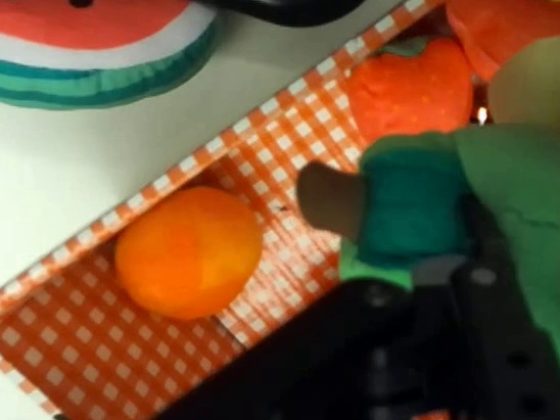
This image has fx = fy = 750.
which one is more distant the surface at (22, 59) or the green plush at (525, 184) The surface at (22, 59) lies farther out.
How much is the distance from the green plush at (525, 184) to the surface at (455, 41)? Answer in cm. They're about 13.3cm apart.
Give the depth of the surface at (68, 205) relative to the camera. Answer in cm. 35.8cm, roughly.
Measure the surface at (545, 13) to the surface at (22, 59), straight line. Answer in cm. They're about 18.3cm apart.
